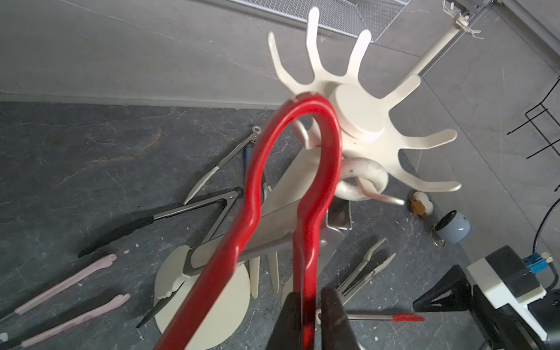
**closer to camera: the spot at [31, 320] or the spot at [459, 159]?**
spot at [31, 320]

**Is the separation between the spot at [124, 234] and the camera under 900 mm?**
yes

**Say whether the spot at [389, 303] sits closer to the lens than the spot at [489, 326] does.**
no

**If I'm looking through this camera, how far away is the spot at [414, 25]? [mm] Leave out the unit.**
648

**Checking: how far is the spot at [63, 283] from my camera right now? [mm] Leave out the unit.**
353

